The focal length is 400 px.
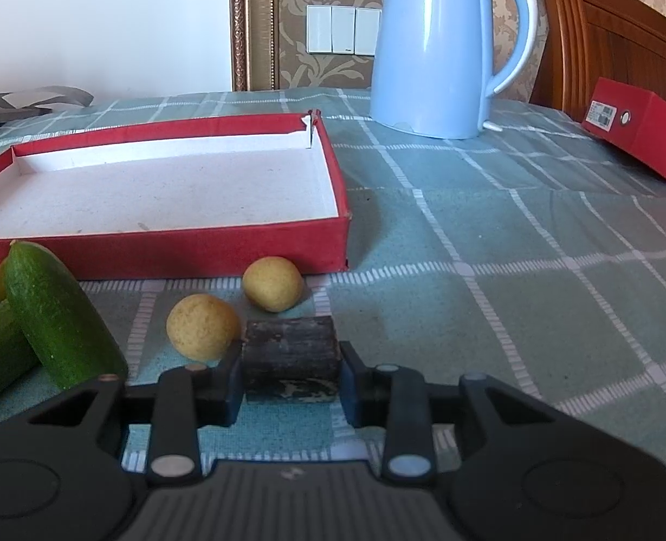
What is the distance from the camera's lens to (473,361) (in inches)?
7.16

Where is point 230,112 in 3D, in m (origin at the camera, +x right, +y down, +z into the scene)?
(-0.131, -0.207, 0.489)

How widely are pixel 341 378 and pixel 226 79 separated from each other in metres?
0.775

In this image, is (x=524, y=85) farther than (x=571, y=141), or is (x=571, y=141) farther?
(x=524, y=85)

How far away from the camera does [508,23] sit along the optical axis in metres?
0.702

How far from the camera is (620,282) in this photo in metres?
0.240

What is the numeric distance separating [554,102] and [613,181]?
41.7 cm

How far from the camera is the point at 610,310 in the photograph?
8.48 inches

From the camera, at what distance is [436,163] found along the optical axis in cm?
38.0

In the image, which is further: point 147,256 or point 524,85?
point 524,85

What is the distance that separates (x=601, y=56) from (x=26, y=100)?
1.199 m

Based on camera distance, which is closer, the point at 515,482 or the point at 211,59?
the point at 515,482

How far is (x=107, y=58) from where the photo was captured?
651 millimetres

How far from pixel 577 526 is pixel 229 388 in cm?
8.1

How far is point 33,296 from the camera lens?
119 millimetres

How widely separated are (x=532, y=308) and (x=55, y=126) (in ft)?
2.050

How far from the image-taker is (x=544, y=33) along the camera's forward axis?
0.706 meters

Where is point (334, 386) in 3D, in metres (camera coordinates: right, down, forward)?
(0.001, 0.038, 0.127)

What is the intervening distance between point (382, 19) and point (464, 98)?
142mm

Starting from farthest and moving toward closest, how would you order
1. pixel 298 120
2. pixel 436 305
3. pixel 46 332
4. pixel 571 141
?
pixel 571 141, pixel 298 120, pixel 436 305, pixel 46 332

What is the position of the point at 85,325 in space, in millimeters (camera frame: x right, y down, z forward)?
(-96, 23, 136)

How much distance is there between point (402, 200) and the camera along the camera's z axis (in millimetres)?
308

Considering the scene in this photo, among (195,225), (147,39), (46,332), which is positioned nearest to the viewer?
(46,332)
